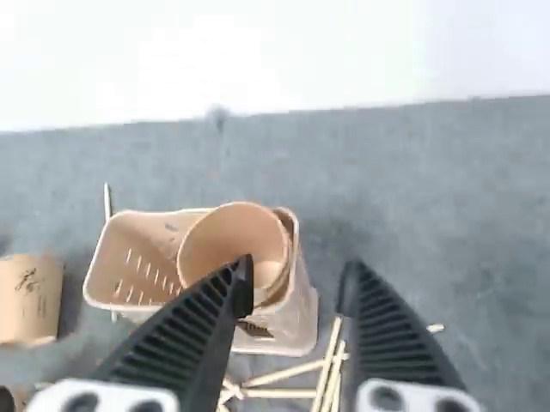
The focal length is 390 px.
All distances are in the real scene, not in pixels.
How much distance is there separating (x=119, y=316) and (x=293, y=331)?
22.9 centimetres

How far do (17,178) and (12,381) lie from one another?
0.301 meters

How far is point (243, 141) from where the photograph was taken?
53.0 cm

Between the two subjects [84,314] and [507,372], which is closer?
[507,372]

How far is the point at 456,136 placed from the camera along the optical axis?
0.468 meters

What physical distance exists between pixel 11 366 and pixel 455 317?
1.523ft

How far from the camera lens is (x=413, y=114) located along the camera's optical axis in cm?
49.9

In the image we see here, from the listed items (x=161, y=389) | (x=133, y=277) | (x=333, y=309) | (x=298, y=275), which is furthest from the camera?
(x=333, y=309)

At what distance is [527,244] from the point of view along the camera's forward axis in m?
0.384

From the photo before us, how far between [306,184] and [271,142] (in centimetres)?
8.8

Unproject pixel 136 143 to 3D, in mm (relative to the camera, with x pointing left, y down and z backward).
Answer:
(215, -91, -566)

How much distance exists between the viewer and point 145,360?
82 mm

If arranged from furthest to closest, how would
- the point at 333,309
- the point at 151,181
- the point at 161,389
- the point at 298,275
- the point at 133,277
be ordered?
the point at 151,181
the point at 333,309
the point at 133,277
the point at 298,275
the point at 161,389

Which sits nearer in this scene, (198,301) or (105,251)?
(198,301)

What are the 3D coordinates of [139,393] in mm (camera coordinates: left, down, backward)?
(27, 35, -73)

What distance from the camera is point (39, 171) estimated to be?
0.574 m

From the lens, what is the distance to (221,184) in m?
0.498

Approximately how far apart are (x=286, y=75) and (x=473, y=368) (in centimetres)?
37.8

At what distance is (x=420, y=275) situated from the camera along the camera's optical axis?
38.6cm

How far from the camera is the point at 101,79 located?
0.510m

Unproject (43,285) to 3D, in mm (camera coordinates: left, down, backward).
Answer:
(250, 83, -405)

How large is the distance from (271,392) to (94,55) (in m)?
0.437

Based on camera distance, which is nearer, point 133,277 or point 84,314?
point 133,277
